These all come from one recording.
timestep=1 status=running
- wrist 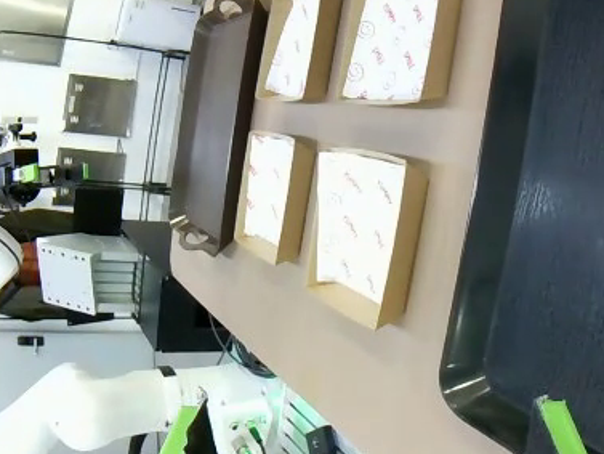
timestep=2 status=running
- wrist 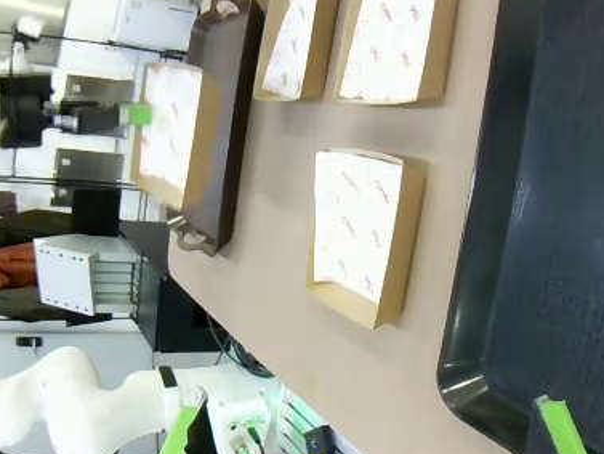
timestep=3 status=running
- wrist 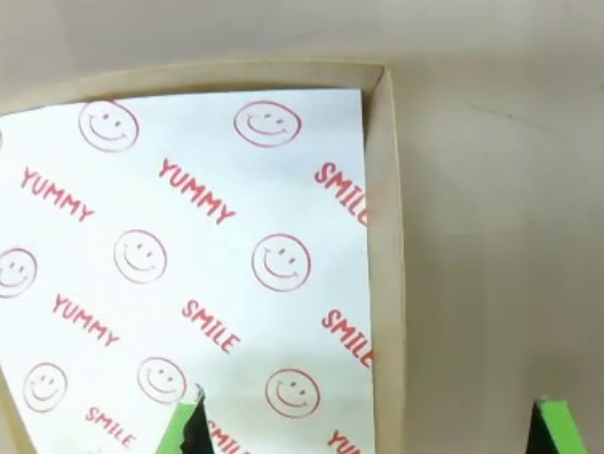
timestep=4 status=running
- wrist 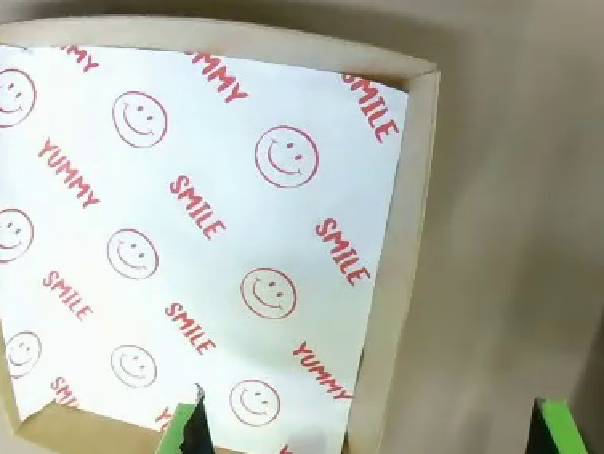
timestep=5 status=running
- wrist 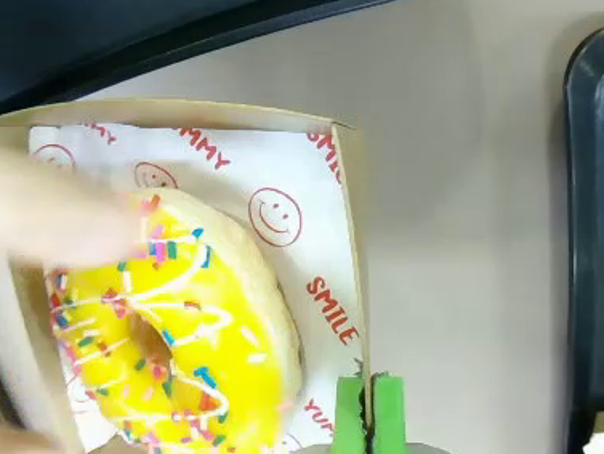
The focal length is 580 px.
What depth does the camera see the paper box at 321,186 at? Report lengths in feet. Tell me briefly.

Estimated at 0.5 ft.

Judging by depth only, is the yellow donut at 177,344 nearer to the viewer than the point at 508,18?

Yes

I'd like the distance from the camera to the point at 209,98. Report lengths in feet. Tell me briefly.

1.0 ft.

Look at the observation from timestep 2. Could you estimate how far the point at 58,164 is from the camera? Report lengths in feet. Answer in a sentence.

It's about 12.8 ft away.

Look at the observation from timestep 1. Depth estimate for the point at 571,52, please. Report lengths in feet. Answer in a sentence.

It's 1.1 ft away.

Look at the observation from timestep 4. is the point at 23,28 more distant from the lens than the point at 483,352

No

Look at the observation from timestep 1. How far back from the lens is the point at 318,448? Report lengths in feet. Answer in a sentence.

I'd estimate 2.7 ft.

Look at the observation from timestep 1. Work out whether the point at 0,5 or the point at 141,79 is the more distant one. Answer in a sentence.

The point at 141,79 is further away.

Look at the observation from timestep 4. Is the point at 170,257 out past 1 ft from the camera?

No

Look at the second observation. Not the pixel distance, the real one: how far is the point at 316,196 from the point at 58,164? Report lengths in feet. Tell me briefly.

Around 12.5 ft.

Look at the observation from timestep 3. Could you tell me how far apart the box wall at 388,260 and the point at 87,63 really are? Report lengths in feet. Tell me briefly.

Best guess: 0.4 ft.

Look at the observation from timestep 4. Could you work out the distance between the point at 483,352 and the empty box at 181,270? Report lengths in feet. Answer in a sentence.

My estimate is 0.3 ft.

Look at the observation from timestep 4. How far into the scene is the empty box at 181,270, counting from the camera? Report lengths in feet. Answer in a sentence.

It's roughly 0.6 ft from the lens.

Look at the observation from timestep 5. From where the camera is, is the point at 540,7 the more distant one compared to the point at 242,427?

Yes

